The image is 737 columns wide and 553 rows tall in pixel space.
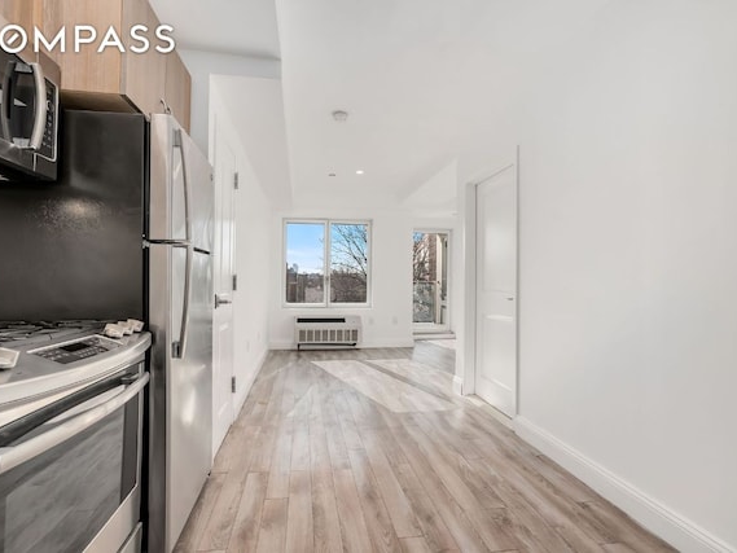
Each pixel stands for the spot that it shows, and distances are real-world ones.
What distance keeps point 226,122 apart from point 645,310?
2675 millimetres

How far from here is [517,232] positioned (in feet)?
9.57

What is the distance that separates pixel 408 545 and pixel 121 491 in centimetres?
110

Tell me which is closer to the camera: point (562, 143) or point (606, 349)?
point (606, 349)

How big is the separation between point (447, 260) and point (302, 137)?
4722mm

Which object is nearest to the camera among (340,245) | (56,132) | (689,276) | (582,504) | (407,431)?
(56,132)

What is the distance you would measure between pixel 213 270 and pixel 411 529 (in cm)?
158

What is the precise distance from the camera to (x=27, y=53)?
1.22 meters

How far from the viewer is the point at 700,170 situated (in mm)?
1623

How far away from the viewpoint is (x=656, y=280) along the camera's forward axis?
1.80 m

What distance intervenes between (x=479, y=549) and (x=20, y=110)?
7.28 ft

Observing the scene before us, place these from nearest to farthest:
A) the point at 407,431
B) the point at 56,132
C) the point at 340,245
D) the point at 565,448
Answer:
the point at 56,132 < the point at 565,448 < the point at 407,431 < the point at 340,245

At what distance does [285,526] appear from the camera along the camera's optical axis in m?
1.73

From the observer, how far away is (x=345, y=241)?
267 inches

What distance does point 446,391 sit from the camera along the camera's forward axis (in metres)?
3.91

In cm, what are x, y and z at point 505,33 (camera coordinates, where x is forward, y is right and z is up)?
(221, 76, 135)

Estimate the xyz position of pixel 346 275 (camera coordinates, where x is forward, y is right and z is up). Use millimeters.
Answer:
(6765, -383, 25)

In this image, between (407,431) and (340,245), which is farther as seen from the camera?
(340,245)

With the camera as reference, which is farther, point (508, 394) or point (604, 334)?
point (508, 394)

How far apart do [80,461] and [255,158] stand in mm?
3111

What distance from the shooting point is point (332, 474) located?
2.19 m

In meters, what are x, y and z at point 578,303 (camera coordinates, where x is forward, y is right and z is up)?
(2.28, 1.19, -0.15)

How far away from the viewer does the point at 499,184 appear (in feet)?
11.0
